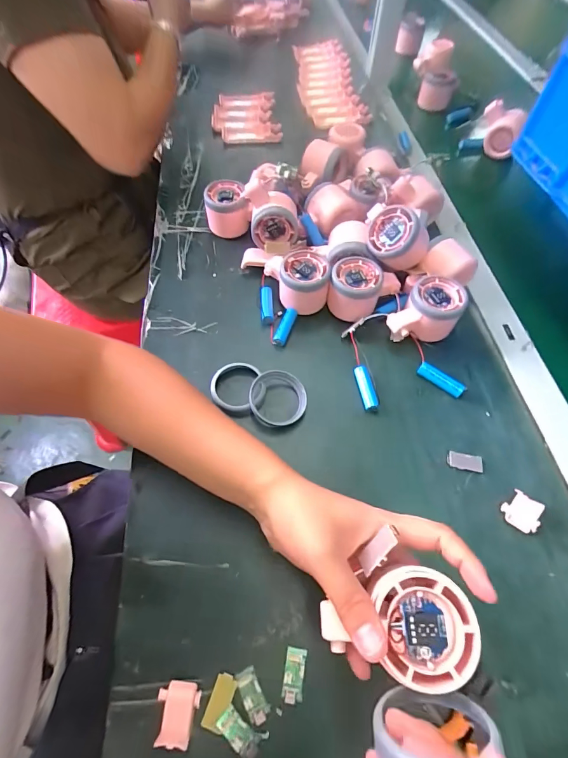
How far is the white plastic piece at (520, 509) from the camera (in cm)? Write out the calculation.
Opposite edges: (502, 503), (540, 526)
Real size ≈ 3.9 cm
Apparent size = √((540 - 502)² + (526 - 503)²) = 44 px
Focal length ≈ 360 px
Depth = focal length × real size / apparent size = 360 × 3.9 / 44 = 31.9 cm
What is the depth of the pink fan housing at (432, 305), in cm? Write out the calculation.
Opposite edges: (387, 317), (461, 316)
Real size ≈ 8.3 cm
Apparent size = √((461 - 387)² + (317 - 316)²) = 74 px
Depth = focal length × real size / apparent size = 360 × 8.3 / 74 = 40.4 cm
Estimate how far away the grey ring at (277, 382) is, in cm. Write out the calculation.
Opposite edges: (248, 400), (307, 400)
Real size ≈ 6.1 cm
Apparent size = 307 - 248 = 59 px
Depth = focal length × real size / apparent size = 360 × 6.1 / 59 = 37.2 cm
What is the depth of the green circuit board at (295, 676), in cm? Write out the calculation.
Opposite edges: (297, 647), (290, 705)
Real size ≈ 4.2 cm
Apparent size = √((297 - 290)² + (705 - 647)²) = 58 px
Depth = focal length × real size / apparent size = 360 × 4.2 / 58 = 26.1 cm
